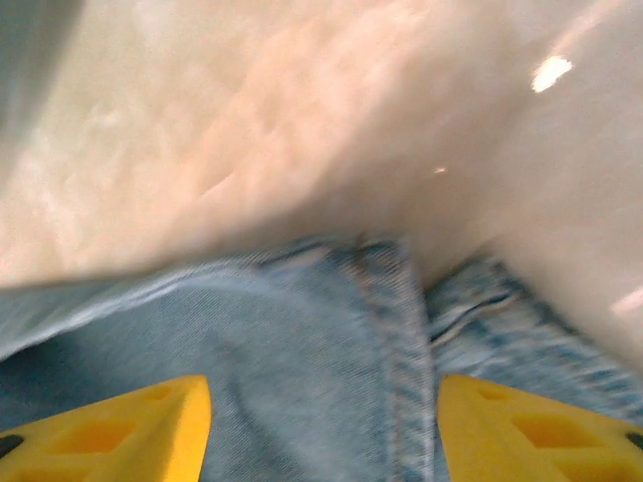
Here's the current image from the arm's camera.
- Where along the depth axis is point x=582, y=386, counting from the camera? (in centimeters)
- Maybe 13.5 centimeters.
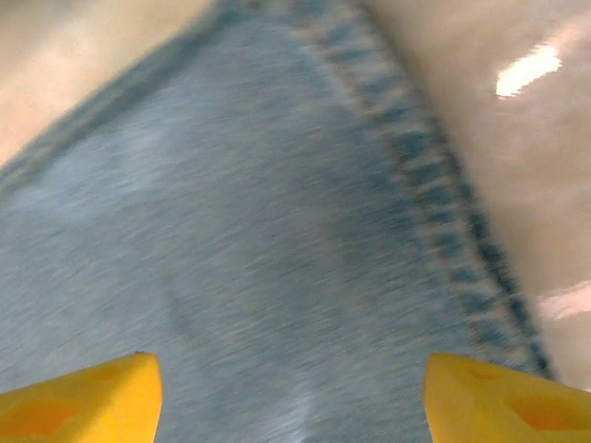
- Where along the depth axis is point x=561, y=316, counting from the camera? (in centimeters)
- Maybe 14.1 centimeters.
